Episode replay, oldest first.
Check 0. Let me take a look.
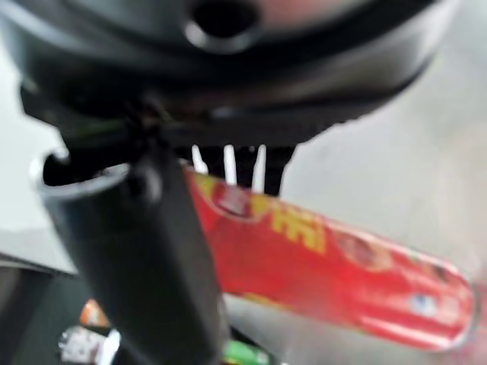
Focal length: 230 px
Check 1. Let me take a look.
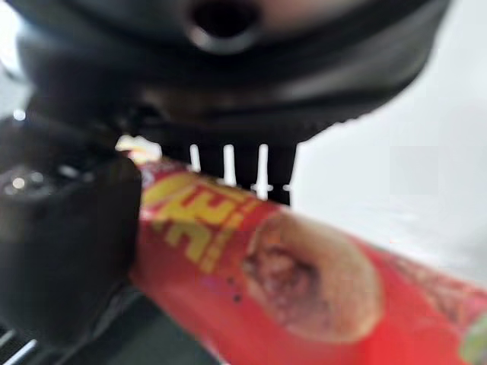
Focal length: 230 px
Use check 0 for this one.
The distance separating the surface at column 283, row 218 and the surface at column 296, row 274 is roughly 0.9 inches.
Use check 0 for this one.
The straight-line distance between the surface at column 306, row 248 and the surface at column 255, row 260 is 0.9 inches.
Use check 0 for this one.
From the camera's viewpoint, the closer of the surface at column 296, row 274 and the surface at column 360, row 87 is the surface at column 360, row 87.
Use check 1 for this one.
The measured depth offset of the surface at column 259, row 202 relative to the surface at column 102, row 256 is 0.9 inches.
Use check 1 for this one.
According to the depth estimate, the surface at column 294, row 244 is 3.0 inches from the camera.
